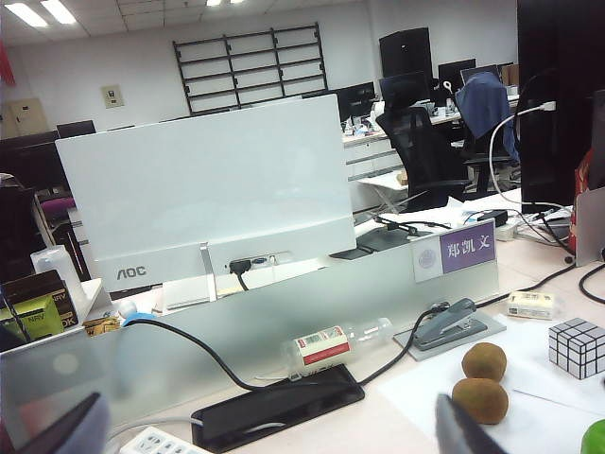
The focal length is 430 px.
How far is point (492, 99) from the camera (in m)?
3.386
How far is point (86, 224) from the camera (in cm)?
85.6
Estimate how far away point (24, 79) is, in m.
6.026
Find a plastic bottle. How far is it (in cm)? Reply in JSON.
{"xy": [335, 345], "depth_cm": 72.6}
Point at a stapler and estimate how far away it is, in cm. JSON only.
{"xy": [455, 323], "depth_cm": 76.2}
